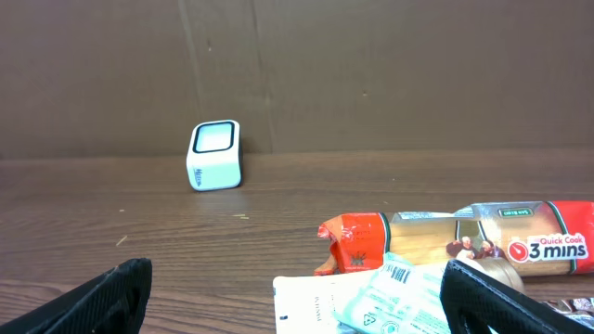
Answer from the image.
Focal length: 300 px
how far forward must the claw go to be level with the orange-ended spaghetti pack at (536, 233)
[a] 7.9 cm [b] 17.4 cm [c] 38.0 cm [d] 3.6 cm
[b]

Side offset from my fingertips to the orange-ended spaghetti pack at (536, 233)?
[a] right: 24.2 cm [b] left: 24.2 cm
[a]

